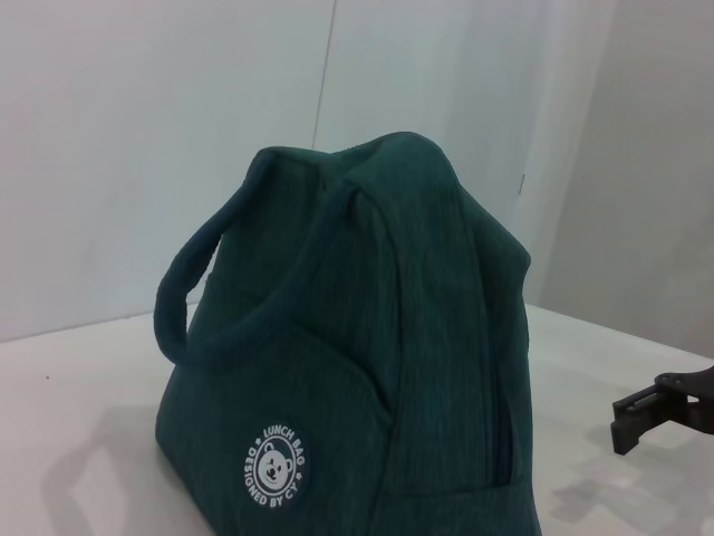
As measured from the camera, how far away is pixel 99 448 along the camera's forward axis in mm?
398

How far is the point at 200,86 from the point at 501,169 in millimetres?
701

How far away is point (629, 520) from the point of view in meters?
0.441

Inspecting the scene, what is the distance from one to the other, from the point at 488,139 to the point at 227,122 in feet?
1.913

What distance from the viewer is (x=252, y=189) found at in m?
0.345

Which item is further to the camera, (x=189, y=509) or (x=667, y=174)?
(x=667, y=174)

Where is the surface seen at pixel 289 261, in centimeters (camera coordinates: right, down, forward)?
(-2.8, -0.4, 31.9)

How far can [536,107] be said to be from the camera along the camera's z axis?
3.946 ft

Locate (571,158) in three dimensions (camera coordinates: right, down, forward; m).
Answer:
(0.467, -0.239, 1.442)

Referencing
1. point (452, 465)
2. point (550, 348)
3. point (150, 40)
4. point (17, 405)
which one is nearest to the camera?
point (452, 465)

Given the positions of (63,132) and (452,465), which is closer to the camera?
(452,465)

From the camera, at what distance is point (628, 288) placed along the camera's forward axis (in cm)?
143.1

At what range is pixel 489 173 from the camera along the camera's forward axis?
44.51 inches

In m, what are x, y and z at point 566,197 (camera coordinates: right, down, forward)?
(0.467, -0.160, 1.477)

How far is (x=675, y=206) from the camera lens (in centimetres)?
138.3

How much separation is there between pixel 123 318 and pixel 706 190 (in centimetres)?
120.0

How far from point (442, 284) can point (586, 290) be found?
1290 mm

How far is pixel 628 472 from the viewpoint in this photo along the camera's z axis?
510mm

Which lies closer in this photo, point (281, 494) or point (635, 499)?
point (281, 494)

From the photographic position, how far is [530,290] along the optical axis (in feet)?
4.805

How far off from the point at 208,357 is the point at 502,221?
38.06 inches

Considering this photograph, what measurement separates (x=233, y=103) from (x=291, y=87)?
0.079 meters

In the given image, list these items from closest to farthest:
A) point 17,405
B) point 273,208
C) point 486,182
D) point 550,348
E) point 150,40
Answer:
point 273,208 < point 17,405 < point 150,40 < point 550,348 < point 486,182
